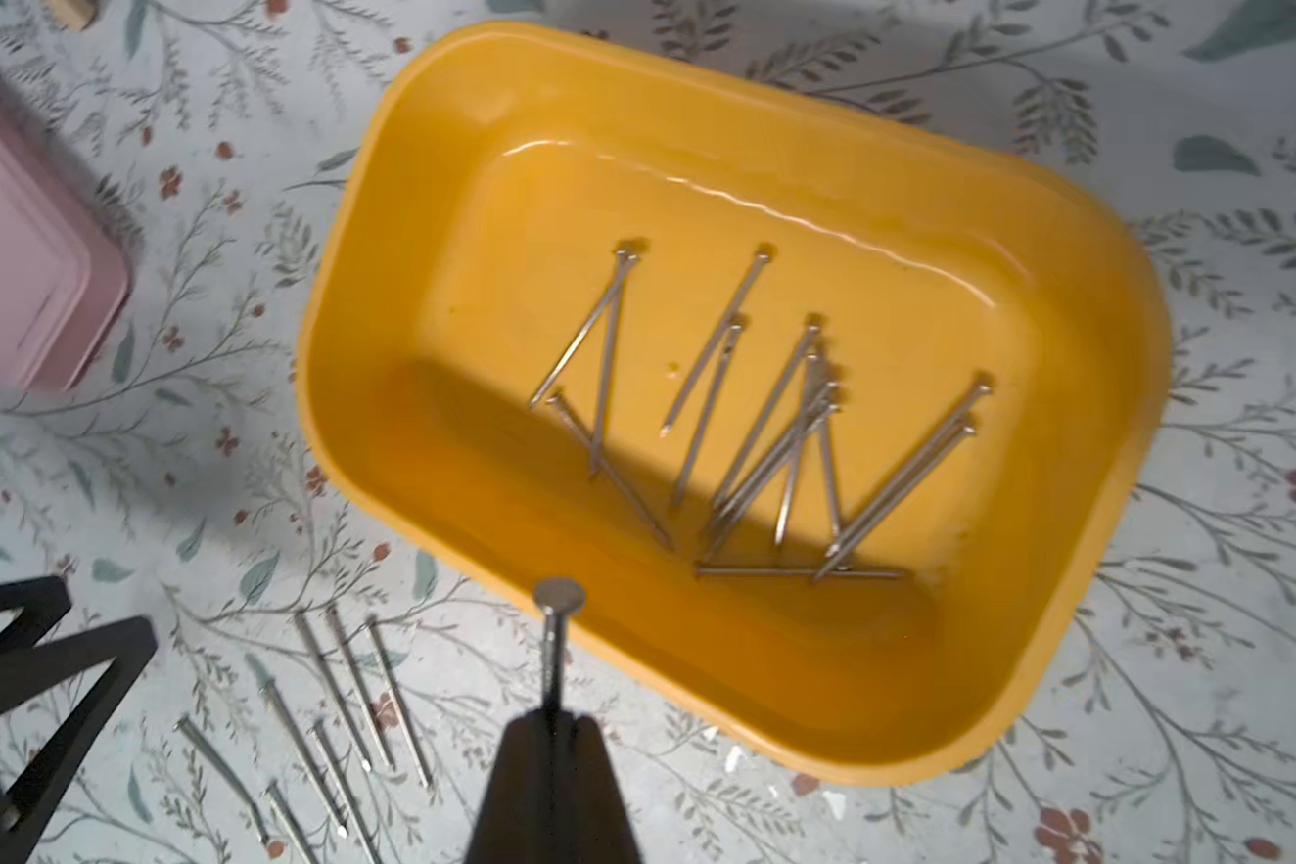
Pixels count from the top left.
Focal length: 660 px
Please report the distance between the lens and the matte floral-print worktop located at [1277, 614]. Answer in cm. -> The depth is 20.2cm.
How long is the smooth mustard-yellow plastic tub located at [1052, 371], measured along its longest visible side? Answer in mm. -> around 246mm
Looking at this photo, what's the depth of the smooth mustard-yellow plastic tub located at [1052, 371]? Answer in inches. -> Maybe 8.3in.
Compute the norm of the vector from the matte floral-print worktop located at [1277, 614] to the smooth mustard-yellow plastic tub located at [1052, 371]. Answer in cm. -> I'd say 9.4cm.
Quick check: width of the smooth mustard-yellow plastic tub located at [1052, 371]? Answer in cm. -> Maybe 16.6cm.
